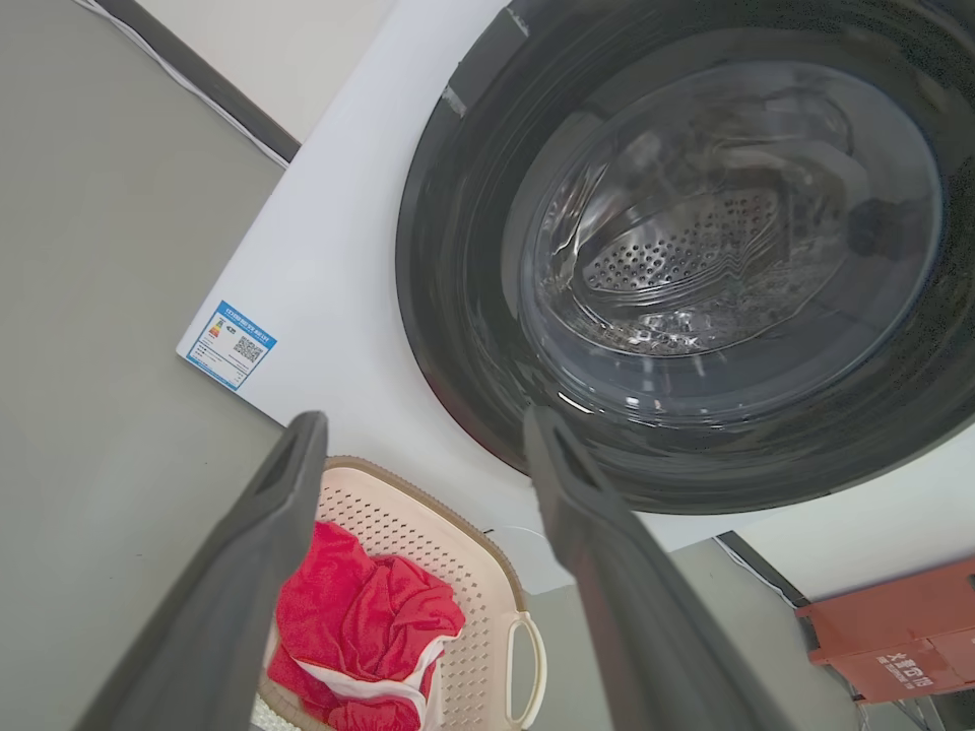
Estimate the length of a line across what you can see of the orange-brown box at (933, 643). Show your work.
Actual span ≈ 23.5 cm
Edges: (913, 574), (948, 693)
Span in the image = √((948 − 913)² + (693 − 574)²) = 124 px
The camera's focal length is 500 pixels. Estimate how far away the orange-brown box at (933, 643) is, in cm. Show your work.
Depth = focal length × actual span / span in the image = 500 × 23.5 / 124 = 94.8 cm
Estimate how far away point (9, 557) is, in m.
0.41
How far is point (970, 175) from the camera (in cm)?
30.6
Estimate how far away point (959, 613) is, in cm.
90.4
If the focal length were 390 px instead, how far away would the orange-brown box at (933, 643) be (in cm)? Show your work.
Depth = focal length × actual span / span in the image = 390 × 23.5 / 124 = 73.9 cm
